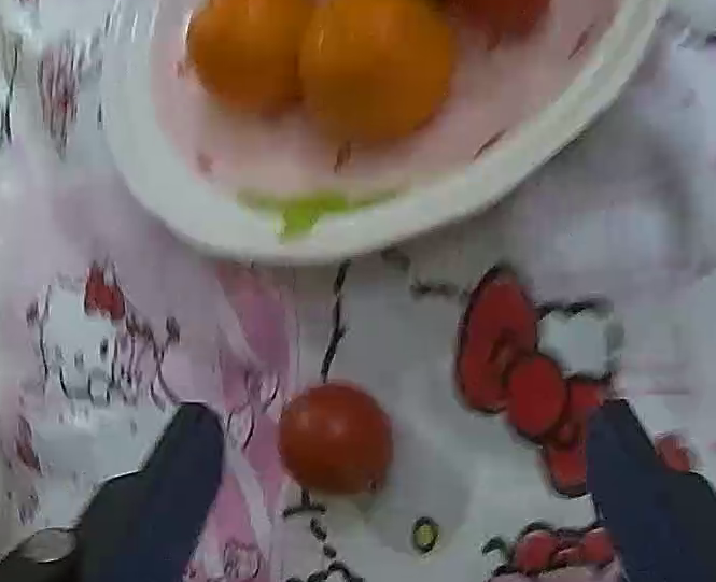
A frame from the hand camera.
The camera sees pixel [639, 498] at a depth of 9 cm.
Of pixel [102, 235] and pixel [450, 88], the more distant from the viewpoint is pixel [102, 235].
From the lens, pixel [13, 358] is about 25 cm away.
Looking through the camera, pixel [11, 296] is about 26 cm away.
